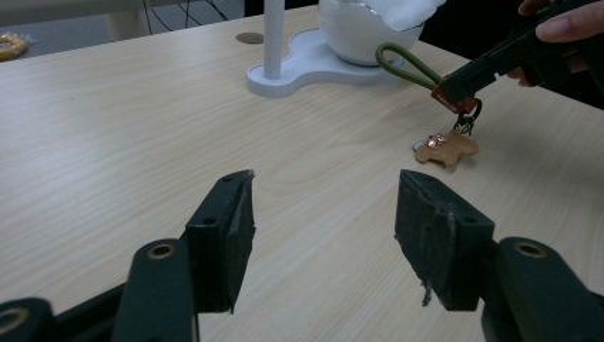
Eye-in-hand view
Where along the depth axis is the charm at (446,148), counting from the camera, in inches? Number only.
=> 11.6
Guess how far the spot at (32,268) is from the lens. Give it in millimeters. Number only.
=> 178
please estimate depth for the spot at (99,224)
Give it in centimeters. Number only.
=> 20.4
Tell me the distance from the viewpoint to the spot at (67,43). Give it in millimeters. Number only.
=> 1754
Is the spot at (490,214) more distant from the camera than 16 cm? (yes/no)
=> yes
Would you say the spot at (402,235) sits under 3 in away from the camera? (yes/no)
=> no
